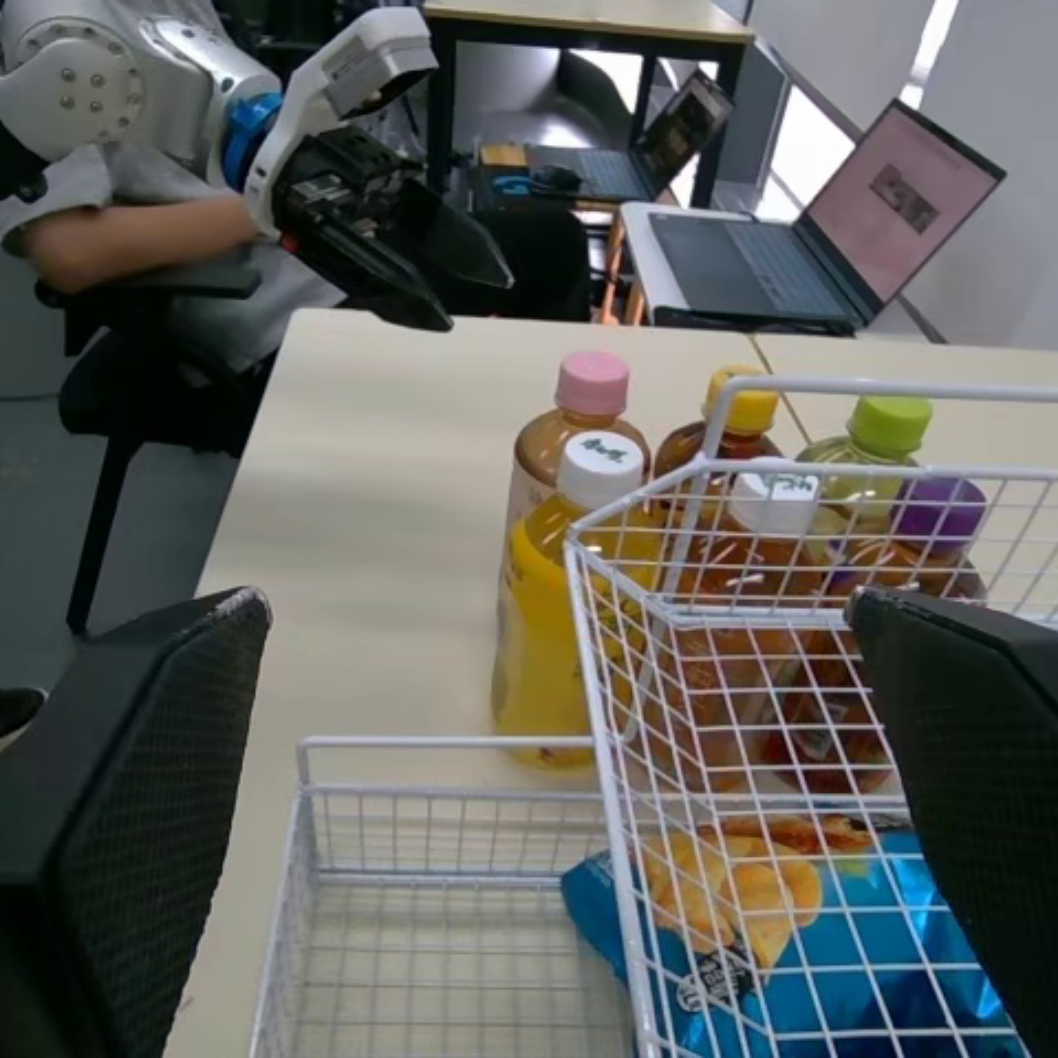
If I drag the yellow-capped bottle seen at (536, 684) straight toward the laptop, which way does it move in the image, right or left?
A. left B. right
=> B. right
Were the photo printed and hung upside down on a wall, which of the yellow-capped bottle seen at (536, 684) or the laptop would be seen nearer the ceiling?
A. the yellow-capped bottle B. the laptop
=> A. the yellow-capped bottle
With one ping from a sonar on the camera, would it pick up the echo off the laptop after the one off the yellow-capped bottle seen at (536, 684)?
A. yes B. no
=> A. yes
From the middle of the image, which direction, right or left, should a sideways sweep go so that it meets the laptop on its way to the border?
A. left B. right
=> B. right
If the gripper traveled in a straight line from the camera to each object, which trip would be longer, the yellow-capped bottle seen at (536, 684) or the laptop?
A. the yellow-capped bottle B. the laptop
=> B. the laptop
